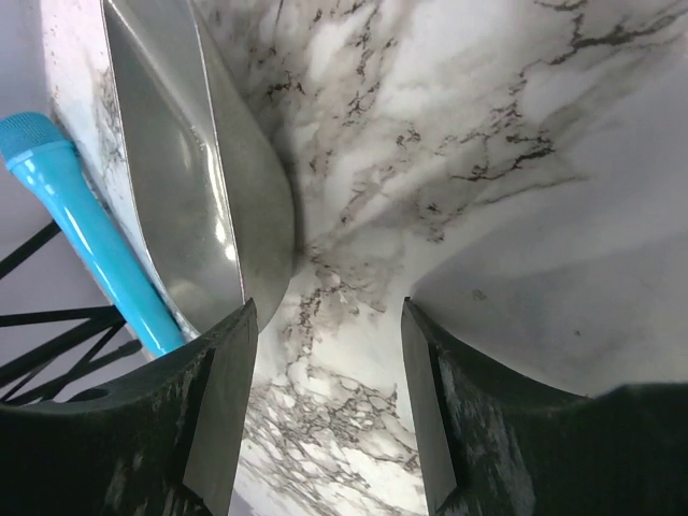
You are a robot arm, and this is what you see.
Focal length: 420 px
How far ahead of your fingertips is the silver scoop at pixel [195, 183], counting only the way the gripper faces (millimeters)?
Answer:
65mm
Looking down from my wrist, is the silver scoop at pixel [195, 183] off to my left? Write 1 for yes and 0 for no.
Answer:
1
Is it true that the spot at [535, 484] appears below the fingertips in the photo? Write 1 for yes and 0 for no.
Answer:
1
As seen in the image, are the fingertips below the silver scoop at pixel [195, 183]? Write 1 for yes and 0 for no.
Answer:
1
